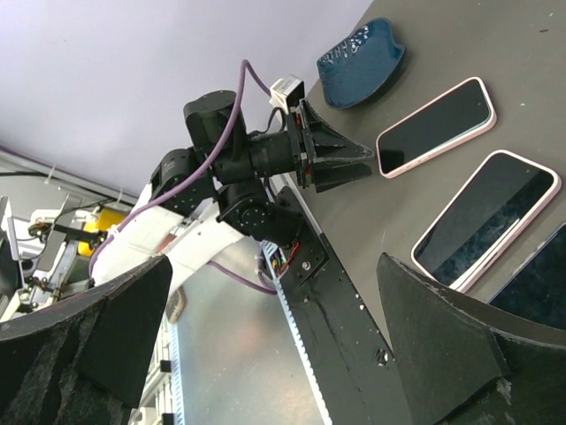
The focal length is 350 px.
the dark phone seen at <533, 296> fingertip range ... 27 cm.
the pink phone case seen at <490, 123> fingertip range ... 35 cm.
